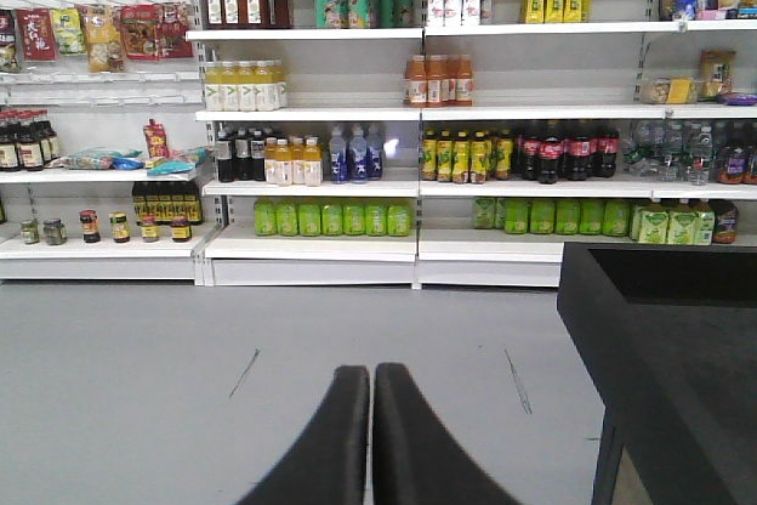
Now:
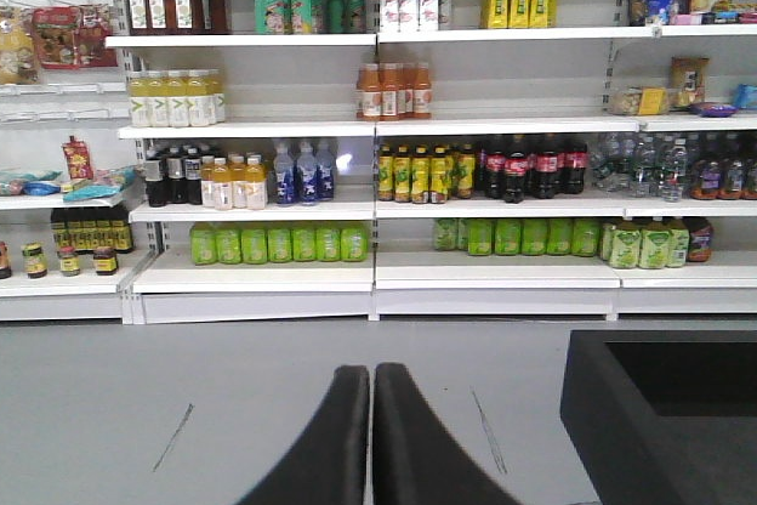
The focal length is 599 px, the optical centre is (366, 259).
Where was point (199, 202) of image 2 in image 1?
[263, 178]
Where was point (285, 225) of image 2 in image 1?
[338, 201]
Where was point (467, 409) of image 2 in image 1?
[498, 362]
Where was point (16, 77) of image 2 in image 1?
[105, 66]
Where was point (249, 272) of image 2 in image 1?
[304, 243]
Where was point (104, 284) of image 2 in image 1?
[180, 249]
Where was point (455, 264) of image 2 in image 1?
[493, 240]
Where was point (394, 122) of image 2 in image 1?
[438, 108]
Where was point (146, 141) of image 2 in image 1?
[216, 124]
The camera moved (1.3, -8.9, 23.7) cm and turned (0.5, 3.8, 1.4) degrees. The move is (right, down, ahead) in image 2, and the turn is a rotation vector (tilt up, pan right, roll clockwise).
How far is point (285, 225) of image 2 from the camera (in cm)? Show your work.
Same point in image 1: (338, 201)
Lens distortion: small
With the camera's turn undone = (338, 201) rotated by (-0.5, -3.8, -1.4) degrees = (297, 207)
Parallax in y = 207 - 225 = -18 px
Pixels from centre = 207 - 259 = -52 px
Depth = (focal length · move down - pixels from centre · move ahead) / parallax = (599 · (-8.9) - (-52) · 23.7) / (-18) = (-5331.1 - (-1232.4)) / (-18) = -4098.7 / (-18) = 227.7 cm
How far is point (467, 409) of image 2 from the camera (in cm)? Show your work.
Same point in image 1: (498, 362)
Lens distortion: small
With the camera's turn undone = (498, 362) rotated by (-0.5, -3.8, -1.4) degrees = (460, 363)
Parallax in y = 363 - 409 = -46 px
Pixels from centre = 363 - 259 = 104 px
Depth = (focal length · move down - pixels from centre · move ahead) / parallax = (599 · (-8.9) - 104 · 23.7) / (-46) = (-5331.1 - 2464.8) / (-46) = -7795.9 / (-46) = 169.5 cm
